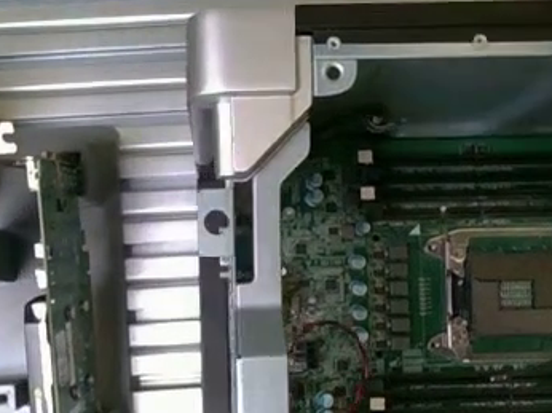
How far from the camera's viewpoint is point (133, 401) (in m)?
0.359

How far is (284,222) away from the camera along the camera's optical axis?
36.5 centimetres

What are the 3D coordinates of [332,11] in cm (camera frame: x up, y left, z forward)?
(6.5, -1.9, 22.3)

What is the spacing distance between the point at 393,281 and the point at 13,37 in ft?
0.894

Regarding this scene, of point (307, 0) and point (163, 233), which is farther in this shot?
point (307, 0)

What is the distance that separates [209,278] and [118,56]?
149mm

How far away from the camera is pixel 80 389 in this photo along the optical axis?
1.005 feet

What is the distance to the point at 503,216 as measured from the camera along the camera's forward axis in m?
0.376

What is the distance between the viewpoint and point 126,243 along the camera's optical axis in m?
0.374

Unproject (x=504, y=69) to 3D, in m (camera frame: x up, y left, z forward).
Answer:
(0.051, -0.085, 0.250)

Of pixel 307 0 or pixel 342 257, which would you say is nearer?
pixel 342 257

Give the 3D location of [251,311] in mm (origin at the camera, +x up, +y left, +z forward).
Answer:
(-37, 9, 219)

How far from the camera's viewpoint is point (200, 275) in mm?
360

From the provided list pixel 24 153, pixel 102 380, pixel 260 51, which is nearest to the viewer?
pixel 260 51

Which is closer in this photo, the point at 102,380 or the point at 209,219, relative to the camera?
the point at 209,219

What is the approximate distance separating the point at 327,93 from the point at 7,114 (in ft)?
0.789

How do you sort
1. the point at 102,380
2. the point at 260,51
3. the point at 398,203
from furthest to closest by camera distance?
the point at 398,203 > the point at 102,380 > the point at 260,51

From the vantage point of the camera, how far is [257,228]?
0.226 m

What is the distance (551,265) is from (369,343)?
114mm

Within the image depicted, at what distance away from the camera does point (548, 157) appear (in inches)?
15.05

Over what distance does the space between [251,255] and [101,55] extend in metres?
0.222

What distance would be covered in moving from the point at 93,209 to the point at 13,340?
0.296ft

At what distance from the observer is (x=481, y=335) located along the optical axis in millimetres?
363
